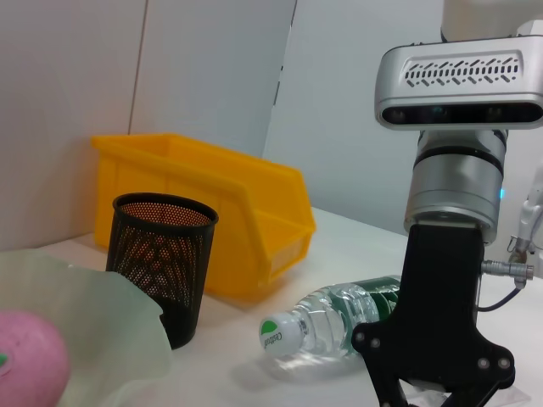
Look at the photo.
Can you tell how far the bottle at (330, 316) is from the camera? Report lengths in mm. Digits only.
414
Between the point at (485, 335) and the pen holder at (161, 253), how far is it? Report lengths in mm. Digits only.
374
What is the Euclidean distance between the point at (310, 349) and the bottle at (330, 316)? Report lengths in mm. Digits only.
30
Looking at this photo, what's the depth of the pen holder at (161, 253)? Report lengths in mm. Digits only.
377
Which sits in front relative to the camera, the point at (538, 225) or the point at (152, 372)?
point at (152, 372)
